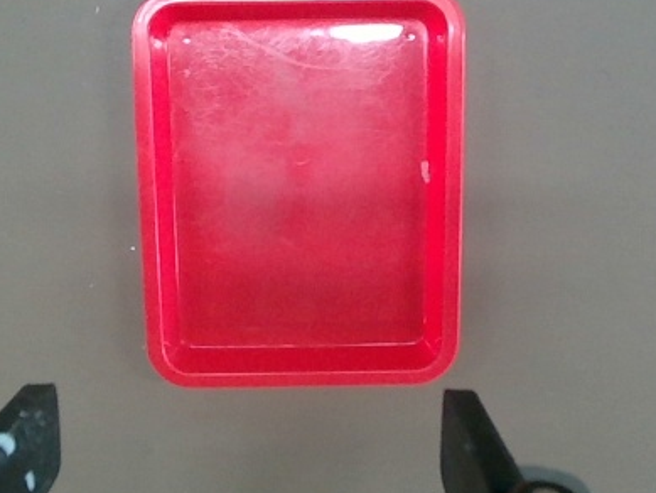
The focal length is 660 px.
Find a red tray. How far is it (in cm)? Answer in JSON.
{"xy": [299, 108], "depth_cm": 55.4}
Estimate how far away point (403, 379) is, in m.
0.56
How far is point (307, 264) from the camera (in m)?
0.57
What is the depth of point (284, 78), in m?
0.55
